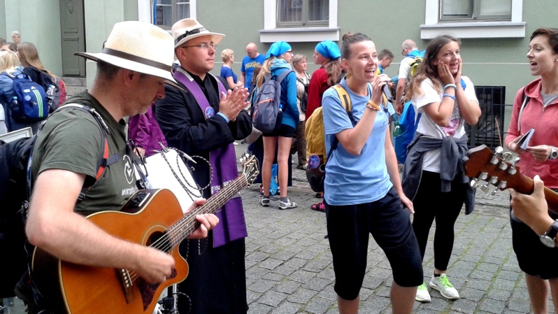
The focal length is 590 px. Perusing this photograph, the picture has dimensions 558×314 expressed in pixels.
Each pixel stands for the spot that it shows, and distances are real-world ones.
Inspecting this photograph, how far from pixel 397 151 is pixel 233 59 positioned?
7613mm

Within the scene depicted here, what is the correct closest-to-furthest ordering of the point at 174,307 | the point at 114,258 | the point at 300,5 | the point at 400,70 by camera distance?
1. the point at 114,258
2. the point at 174,307
3. the point at 400,70
4. the point at 300,5

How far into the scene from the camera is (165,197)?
2496 mm

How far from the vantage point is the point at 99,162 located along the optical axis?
6.69ft

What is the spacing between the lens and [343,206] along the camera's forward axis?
3.47 metres

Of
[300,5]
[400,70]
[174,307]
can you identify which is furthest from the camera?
[300,5]

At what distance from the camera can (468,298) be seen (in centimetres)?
439

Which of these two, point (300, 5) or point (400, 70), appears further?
point (300, 5)

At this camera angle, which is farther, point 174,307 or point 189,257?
point 189,257

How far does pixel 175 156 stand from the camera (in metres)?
2.98

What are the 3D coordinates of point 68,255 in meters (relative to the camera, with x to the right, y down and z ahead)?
(-0.64, 0.30, 1.79)

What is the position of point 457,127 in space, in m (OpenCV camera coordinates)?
(1.29, -0.22, 4.24)

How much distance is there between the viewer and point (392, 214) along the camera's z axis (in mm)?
3506

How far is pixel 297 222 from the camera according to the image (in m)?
6.55

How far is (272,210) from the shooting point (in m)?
7.13

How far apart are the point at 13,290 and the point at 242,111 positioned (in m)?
1.73

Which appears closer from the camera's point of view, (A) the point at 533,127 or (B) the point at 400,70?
(A) the point at 533,127

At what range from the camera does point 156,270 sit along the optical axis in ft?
6.52

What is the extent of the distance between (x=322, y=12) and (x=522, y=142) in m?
8.64

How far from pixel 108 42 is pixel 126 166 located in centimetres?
50

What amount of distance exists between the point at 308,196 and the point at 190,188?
499 cm

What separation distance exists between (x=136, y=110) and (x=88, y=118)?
0.29 meters

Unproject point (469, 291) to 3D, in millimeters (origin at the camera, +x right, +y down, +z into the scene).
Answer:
(1469, 1035, 4520)
